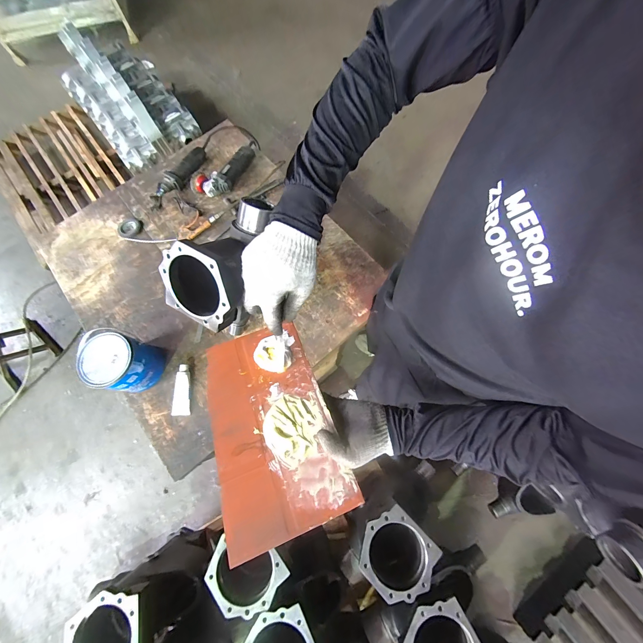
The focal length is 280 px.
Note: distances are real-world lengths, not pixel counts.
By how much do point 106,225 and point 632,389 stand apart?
1.491 m

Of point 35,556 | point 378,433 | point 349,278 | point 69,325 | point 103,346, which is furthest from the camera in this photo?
point 69,325

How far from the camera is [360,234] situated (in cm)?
159.6

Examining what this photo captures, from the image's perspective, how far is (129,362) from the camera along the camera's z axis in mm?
774

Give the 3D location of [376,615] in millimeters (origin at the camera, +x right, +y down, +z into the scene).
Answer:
(161, 866, 819)

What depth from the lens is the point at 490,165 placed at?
0.236m

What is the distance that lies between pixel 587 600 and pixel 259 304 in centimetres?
163.4

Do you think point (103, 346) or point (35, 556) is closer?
point (103, 346)

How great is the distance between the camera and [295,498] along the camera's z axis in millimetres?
372

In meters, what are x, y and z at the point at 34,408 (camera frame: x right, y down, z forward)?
(-1.423, 0.430, 1.371)

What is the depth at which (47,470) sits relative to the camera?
4.203 feet

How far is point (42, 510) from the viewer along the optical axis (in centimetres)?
120.8

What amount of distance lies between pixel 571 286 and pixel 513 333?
0.238 feet

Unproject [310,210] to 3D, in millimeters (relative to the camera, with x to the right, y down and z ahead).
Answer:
(-12, -125, 310)

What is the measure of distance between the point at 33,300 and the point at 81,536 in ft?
4.102

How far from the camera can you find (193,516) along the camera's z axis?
119.9cm

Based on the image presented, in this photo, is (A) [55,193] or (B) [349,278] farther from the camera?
(A) [55,193]

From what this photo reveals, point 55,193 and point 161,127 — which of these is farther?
point 55,193

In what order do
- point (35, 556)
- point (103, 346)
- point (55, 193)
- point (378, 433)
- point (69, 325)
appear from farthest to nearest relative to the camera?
point (55, 193)
point (69, 325)
point (35, 556)
point (103, 346)
point (378, 433)

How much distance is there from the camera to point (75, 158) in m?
1.870

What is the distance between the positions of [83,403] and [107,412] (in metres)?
0.158

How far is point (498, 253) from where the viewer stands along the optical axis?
239mm

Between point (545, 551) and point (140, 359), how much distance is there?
5.729 feet
